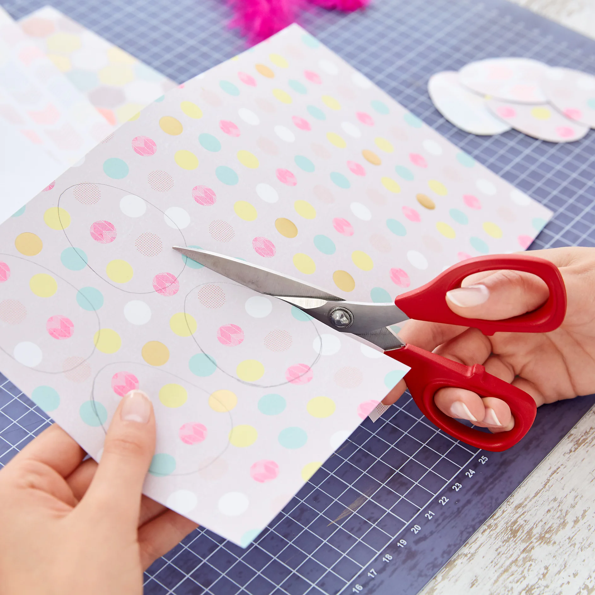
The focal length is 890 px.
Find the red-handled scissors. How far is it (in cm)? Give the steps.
Location: (430, 312)
Edge pixels: (176, 249), (534, 401)
Apparent size = √((534 - 176)² + (401 - 249)²) = 389 px
Actual size ≈ 18.0 cm
Distance from the camera = focal length · actual size / apparent size = 890 · 18.0 / 389 = 41.2 cm
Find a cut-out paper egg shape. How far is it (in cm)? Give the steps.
Location: (538, 121)
Edge pixels: (487, 104), (584, 135)
Apparent size = √((584 - 487)² + (135 - 104)²) = 102 px
Actual size ≈ 6.9 cm
Distance from the camera = focal length · actual size / apparent size = 890 · 6.9 / 102 = 60.2 cm
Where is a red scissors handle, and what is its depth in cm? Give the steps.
Location: (453, 279)
Edge pixels: (394, 300), (564, 293)
Apparent size = √((564 - 394)² + (300 - 293)²) = 170 px
Actual size ≈ 7.5 cm
Distance from the camera = focal length · actual size / apparent size = 890 · 7.5 / 170 = 39.3 cm
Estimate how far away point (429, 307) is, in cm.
40.4
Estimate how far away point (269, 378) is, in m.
0.398
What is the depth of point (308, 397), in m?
0.392
